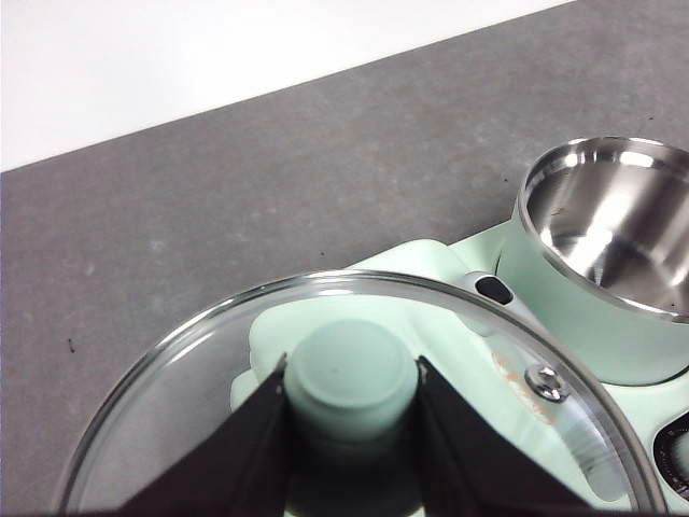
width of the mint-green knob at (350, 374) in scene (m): 0.028
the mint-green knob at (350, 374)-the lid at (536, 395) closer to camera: mint-green knob
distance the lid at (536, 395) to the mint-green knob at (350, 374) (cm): 9.1
